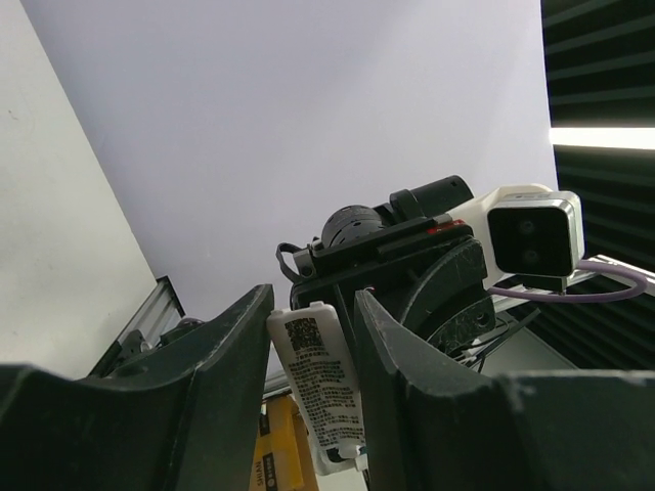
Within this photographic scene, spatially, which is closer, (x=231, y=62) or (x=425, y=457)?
(x=425, y=457)

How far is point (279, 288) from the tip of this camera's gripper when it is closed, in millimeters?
704

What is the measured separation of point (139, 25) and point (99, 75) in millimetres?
110

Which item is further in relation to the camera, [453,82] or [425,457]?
[453,82]

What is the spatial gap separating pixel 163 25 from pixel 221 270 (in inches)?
17.75

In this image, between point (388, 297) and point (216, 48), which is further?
point (216, 48)

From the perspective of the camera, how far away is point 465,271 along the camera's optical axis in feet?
0.660

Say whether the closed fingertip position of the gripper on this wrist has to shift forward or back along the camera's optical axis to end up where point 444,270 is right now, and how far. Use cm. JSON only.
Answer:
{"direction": "forward", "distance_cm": 4.5}

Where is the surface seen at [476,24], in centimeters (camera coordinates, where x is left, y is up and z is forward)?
(-28.7, 43.0, 75.7)

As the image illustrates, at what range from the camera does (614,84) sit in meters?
1.626

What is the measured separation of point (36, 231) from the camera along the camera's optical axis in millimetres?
472

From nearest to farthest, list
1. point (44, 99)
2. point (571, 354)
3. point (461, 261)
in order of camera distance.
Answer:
point (461, 261) → point (44, 99) → point (571, 354)

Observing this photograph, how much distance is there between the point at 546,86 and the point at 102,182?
86.8cm

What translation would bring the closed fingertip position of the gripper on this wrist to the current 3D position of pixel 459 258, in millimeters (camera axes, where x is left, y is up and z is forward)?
(-70, 13, 48)

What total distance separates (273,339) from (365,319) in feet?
0.120

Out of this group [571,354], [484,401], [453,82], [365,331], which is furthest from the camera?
[571,354]

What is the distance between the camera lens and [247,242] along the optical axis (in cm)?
80.3

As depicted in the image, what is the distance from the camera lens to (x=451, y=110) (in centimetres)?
79.4

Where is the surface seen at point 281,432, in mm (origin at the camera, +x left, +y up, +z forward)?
(90, -379, 834)

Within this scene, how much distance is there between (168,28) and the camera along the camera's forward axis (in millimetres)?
684

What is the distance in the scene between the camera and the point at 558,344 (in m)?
2.606

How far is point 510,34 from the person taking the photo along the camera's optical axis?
30.38 inches

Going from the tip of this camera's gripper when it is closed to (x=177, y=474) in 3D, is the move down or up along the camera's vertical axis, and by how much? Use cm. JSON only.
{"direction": "down", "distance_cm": 2.0}

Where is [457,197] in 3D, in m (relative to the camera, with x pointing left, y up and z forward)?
(-0.095, 0.037, 0.288)

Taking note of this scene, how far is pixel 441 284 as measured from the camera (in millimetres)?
196

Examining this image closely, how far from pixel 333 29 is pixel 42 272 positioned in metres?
0.605

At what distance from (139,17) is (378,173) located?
1.648ft
